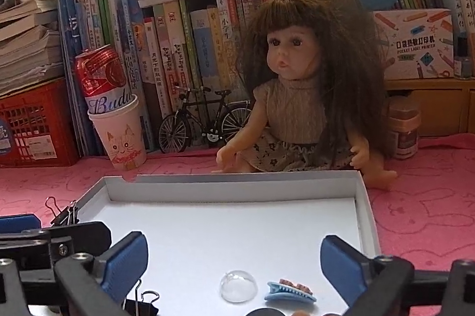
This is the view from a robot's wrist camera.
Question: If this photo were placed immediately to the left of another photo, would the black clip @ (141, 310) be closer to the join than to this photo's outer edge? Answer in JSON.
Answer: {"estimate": "no"}

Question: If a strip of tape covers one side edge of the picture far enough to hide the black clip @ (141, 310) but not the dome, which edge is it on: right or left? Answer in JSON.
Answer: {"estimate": "left"}

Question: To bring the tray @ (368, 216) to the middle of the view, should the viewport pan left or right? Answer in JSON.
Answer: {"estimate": "right"}

